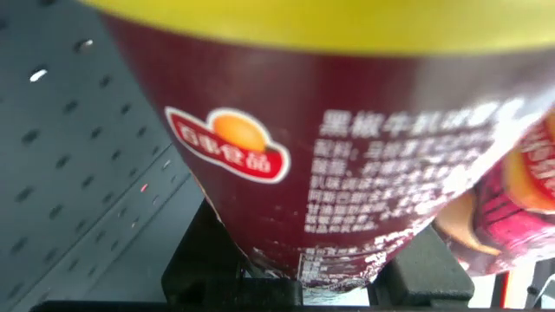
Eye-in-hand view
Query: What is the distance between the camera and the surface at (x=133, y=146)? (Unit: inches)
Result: 8.1
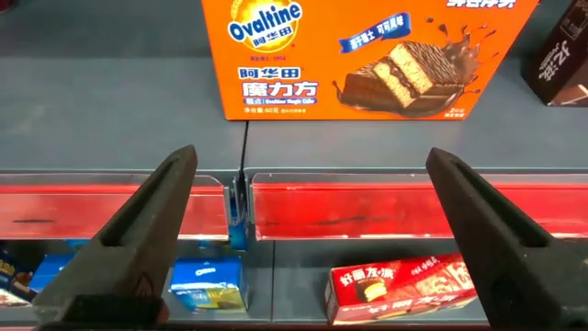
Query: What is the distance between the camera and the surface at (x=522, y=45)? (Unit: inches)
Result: 11.2
